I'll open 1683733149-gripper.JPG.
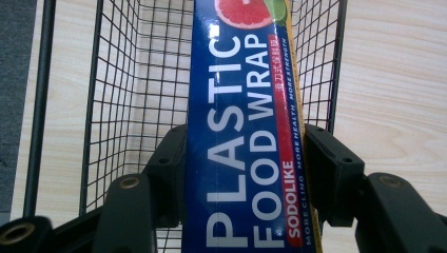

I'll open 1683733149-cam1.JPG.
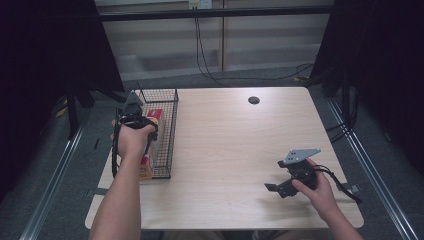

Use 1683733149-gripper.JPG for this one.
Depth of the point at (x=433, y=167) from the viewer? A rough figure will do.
~24 cm.

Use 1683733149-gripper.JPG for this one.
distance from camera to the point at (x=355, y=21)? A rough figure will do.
~23 cm.

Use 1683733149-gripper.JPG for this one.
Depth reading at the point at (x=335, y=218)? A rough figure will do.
~7 cm.

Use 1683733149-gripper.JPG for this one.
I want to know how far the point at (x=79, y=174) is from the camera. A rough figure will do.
~21 cm.

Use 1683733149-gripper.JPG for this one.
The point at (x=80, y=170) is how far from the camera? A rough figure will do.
~21 cm.

